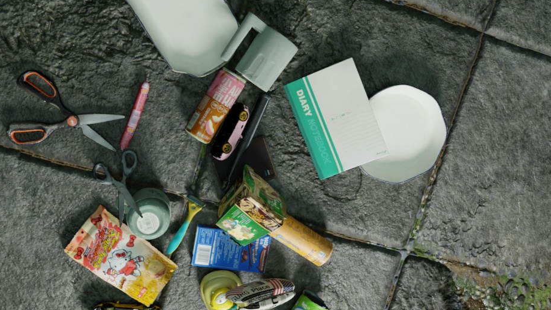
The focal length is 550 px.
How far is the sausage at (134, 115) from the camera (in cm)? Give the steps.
Edge pixels: (148, 80), (122, 150)
Physical size ≈ 14.7 cm
Size in pixels = √((148 − 122)² + (150 − 80)²) = 75 px
Distance from the camera = focal length × physical size / size in pixels = 550 × 14.7 / 75 = 107.8 cm
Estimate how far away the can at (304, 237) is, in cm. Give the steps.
Edge pixels: (280, 226), (329, 258)
Physical size ≈ 12.4 cm
Size in pixels = √((329 − 280)² + (258 − 226)²) = 59 px
Distance from the camera = focal length × physical size / size in pixels = 550 × 12.4 / 59 = 115.6 cm
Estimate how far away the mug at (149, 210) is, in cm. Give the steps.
Edge pixels: (118, 212), (170, 212)
Physical size ≈ 10.1 cm
Size in pixels = 170 − 118 = 52 px
Distance from the camera = focal length × physical size / size in pixels = 550 × 10.1 / 52 = 106.8 cm
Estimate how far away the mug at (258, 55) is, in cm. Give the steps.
Edge pixels: (235, 33), (284, 69)
Physical size ≈ 11.7 cm
Size in pixels = √((284 − 235)² + (69 − 33)²) = 61 px
Distance from the camera = focal length × physical size / size in pixels = 550 × 11.7 / 61 = 105.5 cm
